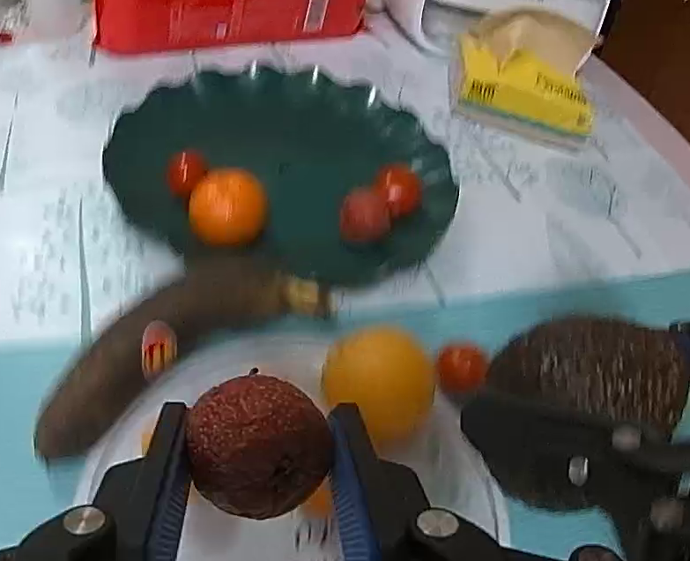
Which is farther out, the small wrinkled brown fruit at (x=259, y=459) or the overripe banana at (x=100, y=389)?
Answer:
the overripe banana
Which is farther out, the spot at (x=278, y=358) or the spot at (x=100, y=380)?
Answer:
the spot at (x=278, y=358)
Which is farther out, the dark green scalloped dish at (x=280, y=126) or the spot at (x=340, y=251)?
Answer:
the dark green scalloped dish at (x=280, y=126)
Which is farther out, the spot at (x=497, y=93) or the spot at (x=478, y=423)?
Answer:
the spot at (x=497, y=93)
